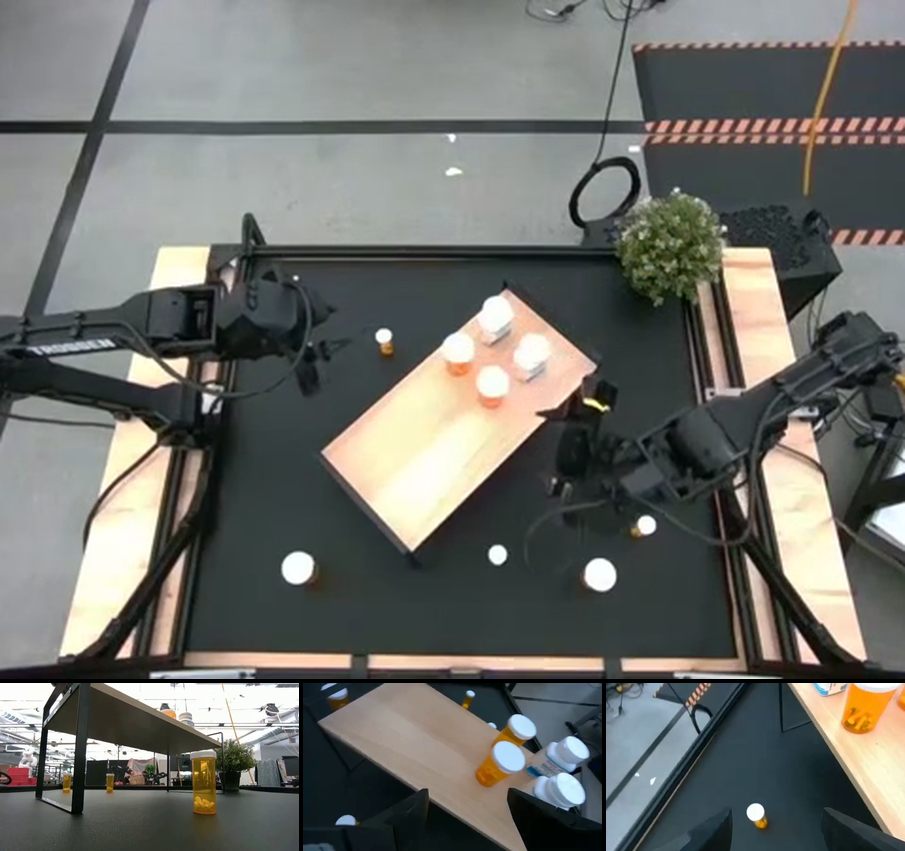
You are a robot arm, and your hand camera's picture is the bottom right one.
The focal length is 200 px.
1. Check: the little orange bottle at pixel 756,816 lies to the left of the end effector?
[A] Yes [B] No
A
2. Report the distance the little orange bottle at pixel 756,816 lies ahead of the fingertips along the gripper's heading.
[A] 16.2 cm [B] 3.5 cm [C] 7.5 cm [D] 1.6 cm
A
